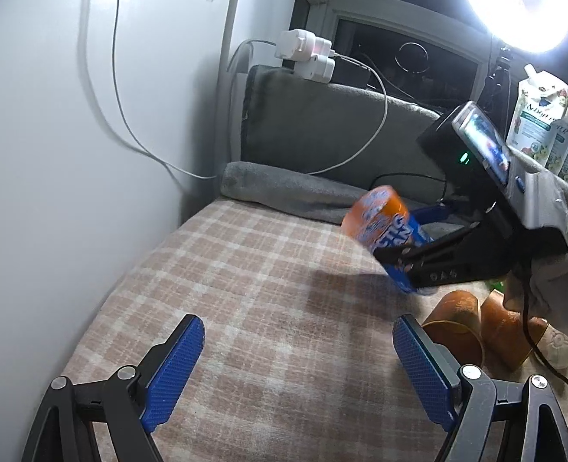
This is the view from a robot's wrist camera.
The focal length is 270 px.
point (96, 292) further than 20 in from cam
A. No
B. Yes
A. No

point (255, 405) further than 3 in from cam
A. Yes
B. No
A. Yes

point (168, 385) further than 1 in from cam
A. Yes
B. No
A. Yes

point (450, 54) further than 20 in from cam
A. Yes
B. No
A. Yes

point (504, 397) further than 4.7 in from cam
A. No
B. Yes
A. No

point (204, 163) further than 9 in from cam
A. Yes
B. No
A. Yes

